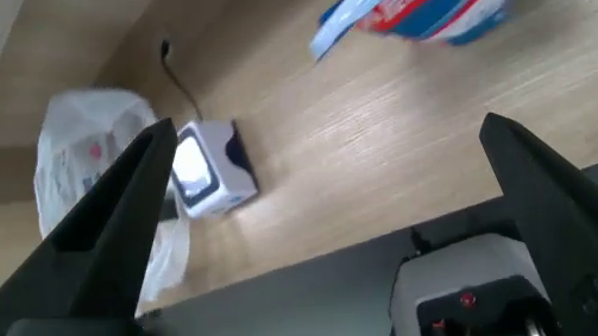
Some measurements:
**Say whether the spot at pixel column 493, row 331 is located less than 400 mm from the camera that shot this.**
no

**Estimate the distance between the camera and the spot at pixel column 473, row 277.**
roughly 865 mm

**Between the spot at pixel column 518, row 31 and the spot at pixel column 269, row 261, how much farther out is the latter?**
roughly 183 mm

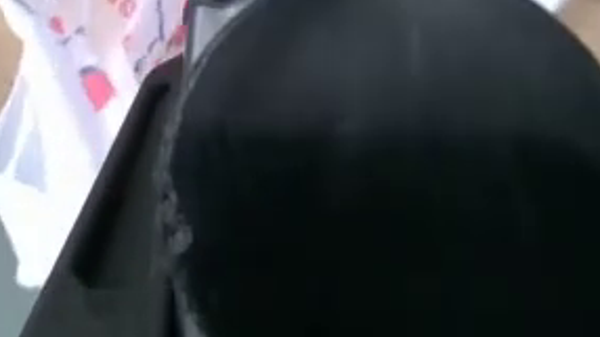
**Say whether the spot at pixel column 11, row 306 is located less than 3000 mm from the camera that shot this.**
yes

**Estimate the distance between the camera and the spot at pixel column 95, row 84.**
roughly 340 mm

